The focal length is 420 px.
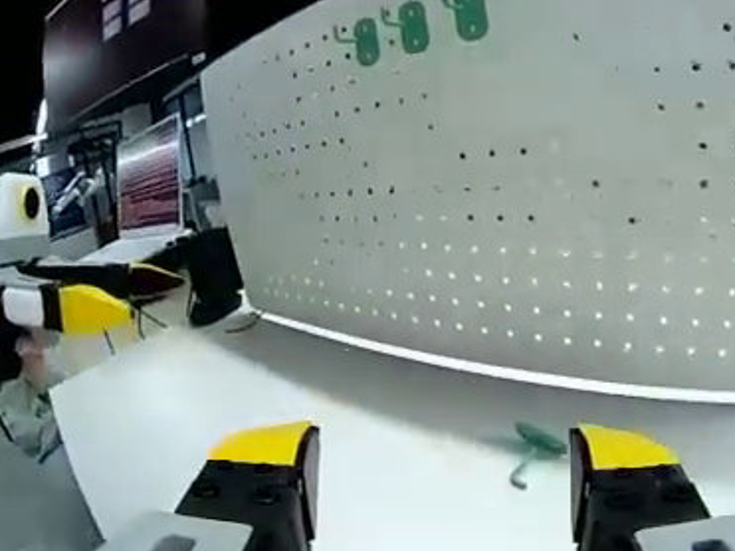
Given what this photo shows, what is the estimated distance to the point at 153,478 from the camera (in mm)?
316

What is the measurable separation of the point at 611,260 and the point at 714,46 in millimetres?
169

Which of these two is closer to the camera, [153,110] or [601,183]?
[601,183]

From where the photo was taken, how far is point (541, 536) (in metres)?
0.204

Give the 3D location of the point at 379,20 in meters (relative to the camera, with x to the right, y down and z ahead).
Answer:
(0.003, -0.214, 0.309)

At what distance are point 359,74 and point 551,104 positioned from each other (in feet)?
0.577

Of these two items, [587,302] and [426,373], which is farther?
[426,373]

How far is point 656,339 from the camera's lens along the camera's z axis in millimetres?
260

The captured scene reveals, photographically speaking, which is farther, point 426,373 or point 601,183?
point 426,373

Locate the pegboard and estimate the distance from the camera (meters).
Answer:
(571, 165), 0.257 meters

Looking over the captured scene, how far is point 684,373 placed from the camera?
25.3 centimetres

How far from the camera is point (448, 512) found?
244 mm

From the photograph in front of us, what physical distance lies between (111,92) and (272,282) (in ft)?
1.905

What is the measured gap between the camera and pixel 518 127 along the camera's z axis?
0.893 feet

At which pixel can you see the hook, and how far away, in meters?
[531,444], 0.279 meters

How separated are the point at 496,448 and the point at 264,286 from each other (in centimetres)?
39.9

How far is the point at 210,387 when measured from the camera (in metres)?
0.460

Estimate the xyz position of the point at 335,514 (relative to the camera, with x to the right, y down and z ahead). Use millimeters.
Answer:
(-28, 169, 263)

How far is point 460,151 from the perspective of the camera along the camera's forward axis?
311mm
